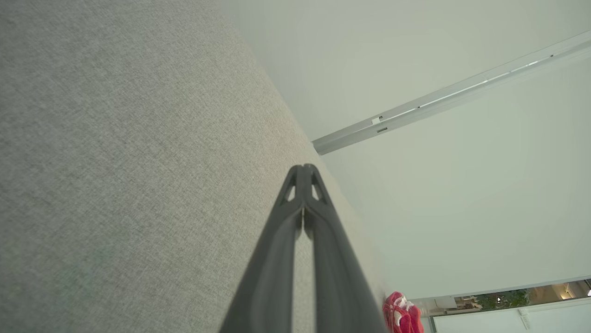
the spot at pixel [284, 32]-the spot at pixel [305, 122] closer to camera: the spot at pixel [284, 32]
d_depth(the spot at pixel [452, 97], the spot at pixel [221, 175]): 17.5 in
proximity winner the spot at pixel [399, 208] vs the spot at pixel [169, 76]: the spot at pixel [169, 76]
the spot at pixel [507, 125] z distance from camera: 26.6 in
direct distance the spot at pixel [452, 97]–the spot at pixel [284, 32]: 20.9 in
